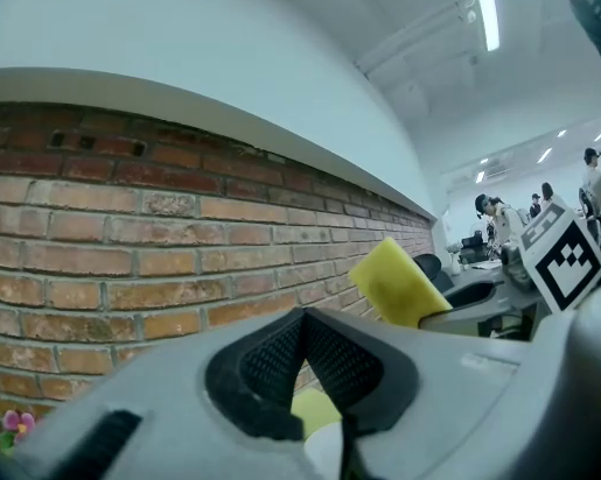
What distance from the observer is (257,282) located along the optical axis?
16.08 inches

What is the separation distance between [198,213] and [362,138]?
0.720 meters

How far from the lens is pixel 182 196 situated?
1.055 feet

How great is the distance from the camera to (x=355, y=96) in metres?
0.811

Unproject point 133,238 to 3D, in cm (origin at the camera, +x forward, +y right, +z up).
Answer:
(25.0, -30.4, -0.3)

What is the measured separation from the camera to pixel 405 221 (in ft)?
4.389

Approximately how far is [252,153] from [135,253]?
14.93 inches

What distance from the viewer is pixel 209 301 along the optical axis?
33.0 centimetres

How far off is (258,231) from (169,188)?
0.226 meters

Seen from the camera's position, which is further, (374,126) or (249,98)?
(374,126)

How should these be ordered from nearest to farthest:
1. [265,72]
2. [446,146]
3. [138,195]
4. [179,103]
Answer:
1. [179,103]
2. [138,195]
3. [265,72]
4. [446,146]

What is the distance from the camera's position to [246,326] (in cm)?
8.7

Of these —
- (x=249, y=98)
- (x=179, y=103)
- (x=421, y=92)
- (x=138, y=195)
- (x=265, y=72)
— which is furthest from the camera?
(x=421, y=92)

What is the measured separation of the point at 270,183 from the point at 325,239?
0.262 metres

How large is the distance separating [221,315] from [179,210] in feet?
0.769

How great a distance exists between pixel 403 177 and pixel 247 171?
1071 millimetres

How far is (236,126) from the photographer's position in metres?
0.330

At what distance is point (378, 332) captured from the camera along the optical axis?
0.078 meters

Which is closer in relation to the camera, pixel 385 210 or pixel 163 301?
pixel 163 301

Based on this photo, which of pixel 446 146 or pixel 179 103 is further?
pixel 446 146

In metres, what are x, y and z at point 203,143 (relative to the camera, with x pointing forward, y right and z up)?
(0.361, -0.238, 0.233)

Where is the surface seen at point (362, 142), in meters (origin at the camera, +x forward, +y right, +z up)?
(0.665, 0.267, 0.413)

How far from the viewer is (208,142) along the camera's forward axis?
0.369m
